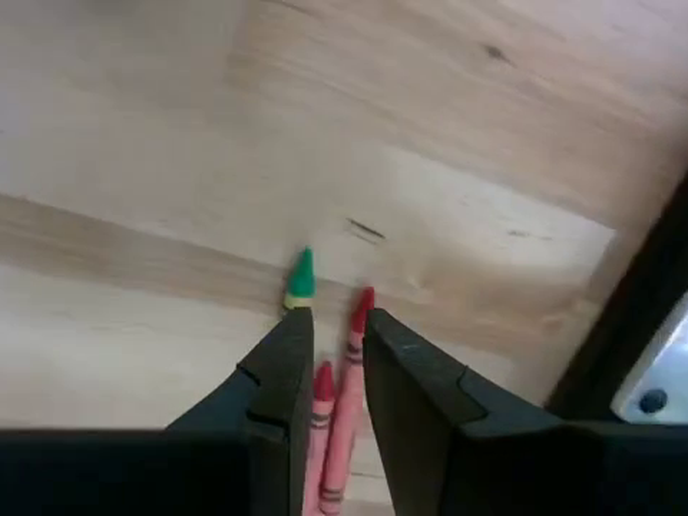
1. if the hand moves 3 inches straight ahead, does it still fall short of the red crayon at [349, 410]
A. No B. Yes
A.
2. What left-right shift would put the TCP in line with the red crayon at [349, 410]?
Right by 0.2 inches.
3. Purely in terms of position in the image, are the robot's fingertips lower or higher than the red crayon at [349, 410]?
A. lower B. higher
B.
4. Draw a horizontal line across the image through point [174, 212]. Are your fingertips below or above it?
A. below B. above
A.
